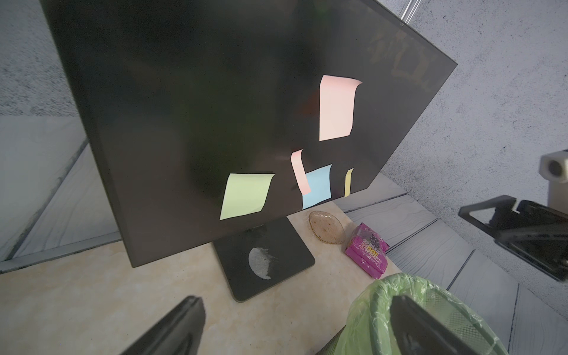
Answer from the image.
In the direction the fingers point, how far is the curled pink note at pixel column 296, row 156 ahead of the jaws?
It's 9.5 in.
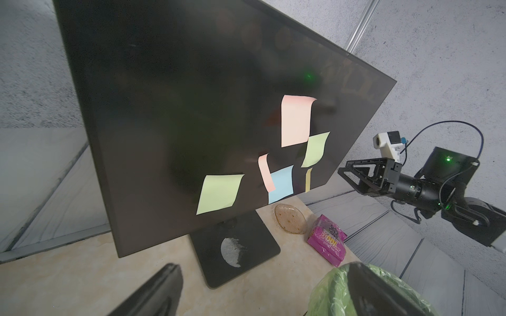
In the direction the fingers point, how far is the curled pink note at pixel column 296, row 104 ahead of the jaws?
It's 9.6 in.
